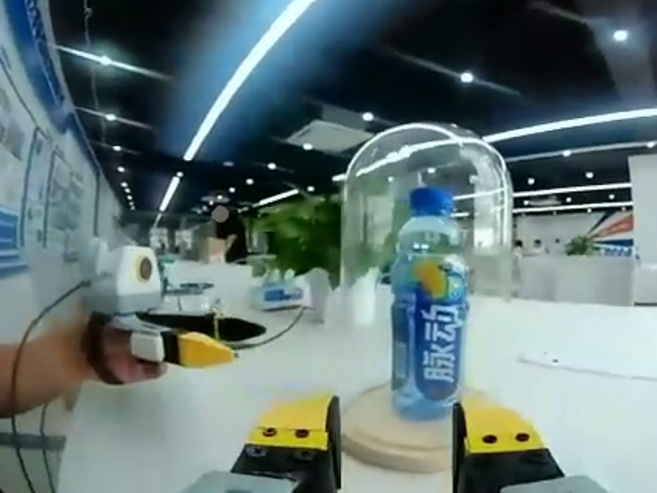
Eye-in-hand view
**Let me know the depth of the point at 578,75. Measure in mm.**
Estimated at 2268 millimetres.

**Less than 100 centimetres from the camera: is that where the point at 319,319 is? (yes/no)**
yes

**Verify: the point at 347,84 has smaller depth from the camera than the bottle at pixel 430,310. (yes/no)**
no

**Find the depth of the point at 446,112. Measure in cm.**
Approximately 355.5 centimetres.

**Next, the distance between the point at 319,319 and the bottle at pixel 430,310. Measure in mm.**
Straight line: 554 millimetres.

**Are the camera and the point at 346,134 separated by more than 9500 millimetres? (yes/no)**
no

